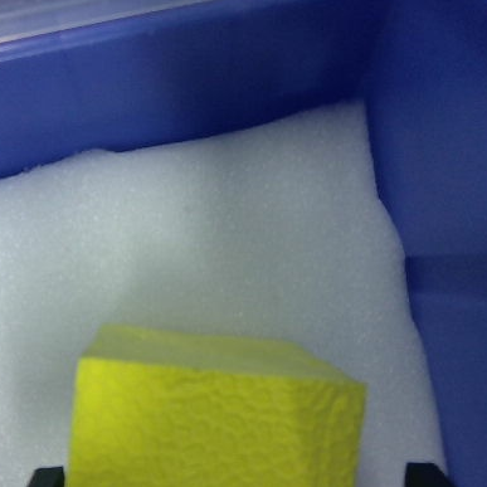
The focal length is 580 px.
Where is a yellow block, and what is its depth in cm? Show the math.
Position in the image: (214, 444)
Edge pixels: (71, 448), (354, 474)
Apparent size = √((354 − 71)² + (474 − 448)²) = 284 px
Actual size ≈ 5.7 cm
Distance = focal length × actual size / apparent size = 580 × 5.7 / 284 = 11.6 cm
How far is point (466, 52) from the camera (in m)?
0.133
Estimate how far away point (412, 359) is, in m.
0.181
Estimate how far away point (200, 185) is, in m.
0.180
